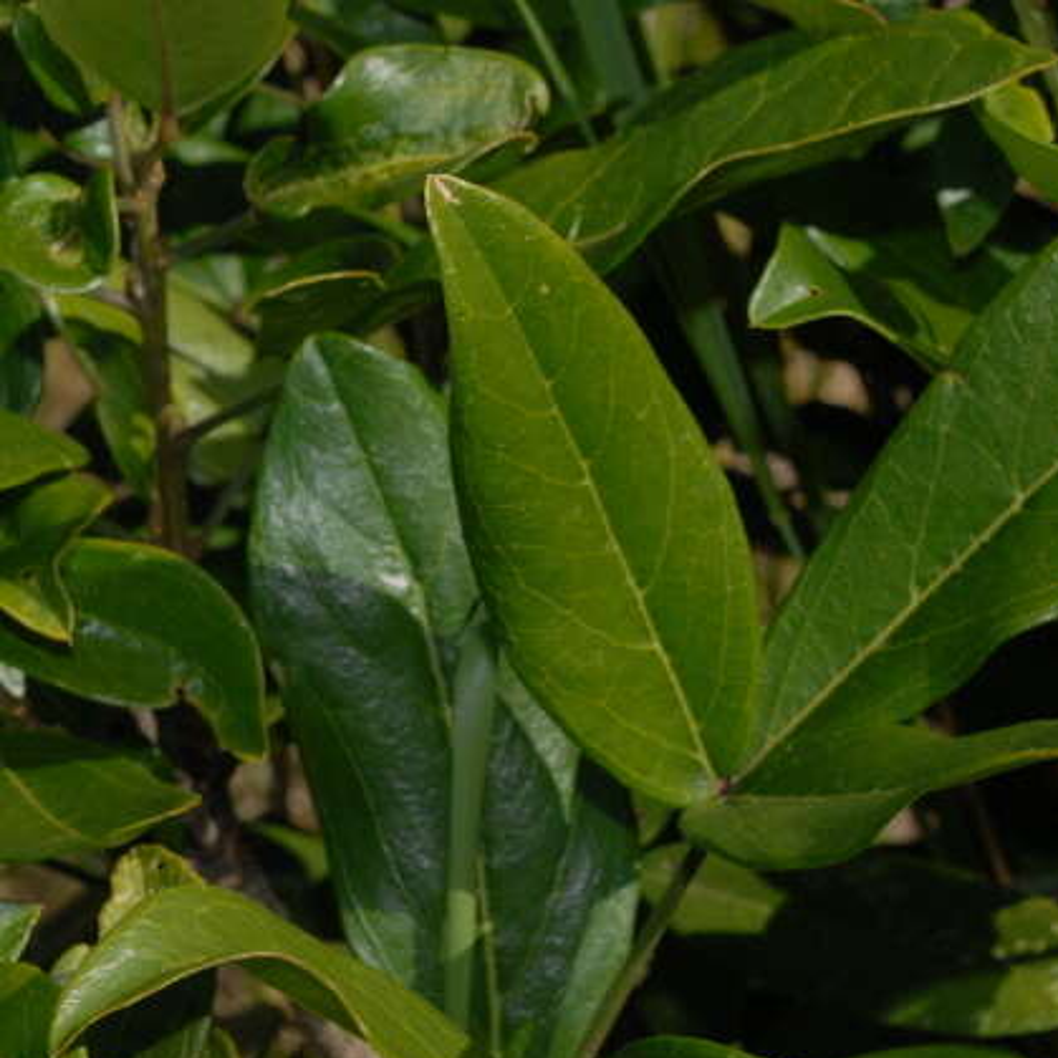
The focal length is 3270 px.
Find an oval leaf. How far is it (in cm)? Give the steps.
Location: (594, 506)
Endpoints: (463, 183), (695, 799)
Size in pixels = √((695 - 463)² + (799 - 183)²) = 658 px
Real size ≈ 6.0 cm
Distance from the camera = focal length · real size / size in pixels = 3270 · 6.0 / 658 = 29.8 cm
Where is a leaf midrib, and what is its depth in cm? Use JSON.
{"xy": [1054, 470], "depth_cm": 30.9}
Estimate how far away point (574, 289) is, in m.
0.288
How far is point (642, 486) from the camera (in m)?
0.297
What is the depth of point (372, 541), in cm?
33.3
